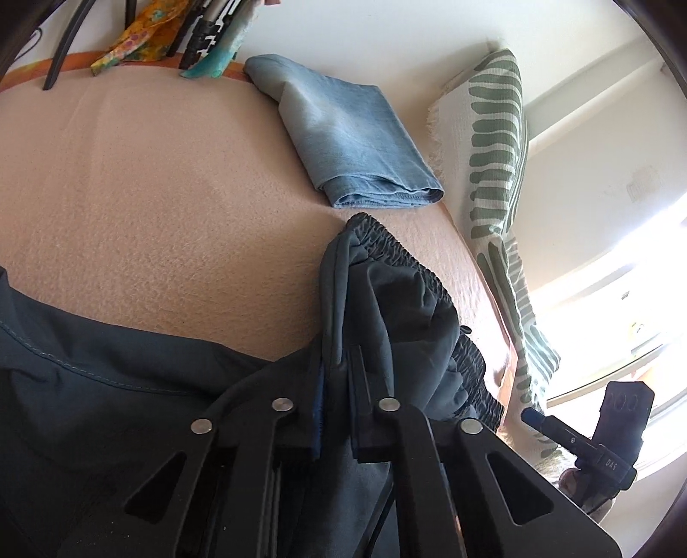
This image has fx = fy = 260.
(1) Give an estimate of the distance between the surface at column 526, row 194 and the surface at column 141, row 187.
A: 0.985 meters
B: 1.488 meters
Solution: B
(2) closer one? the surface at column 134, row 286 / the surface at column 313, row 120
A: the surface at column 313, row 120
B: the surface at column 134, row 286
Solution: B
(3) depth of the surface at column 526, row 194 relative to the surface at column 329, row 102, how much more
A: 1.156 meters
B: 0.777 meters
Solution: B
(4) Estimate the distance between the camera and the surface at column 413, row 249.
A: 0.308 meters
B: 0.436 meters
C: 0.217 meters
Solution: A
(5) Work out how far the surface at column 262, row 65 is from the camera's viewpoint.
A: 0.374 meters
B: 0.242 meters
Solution: B
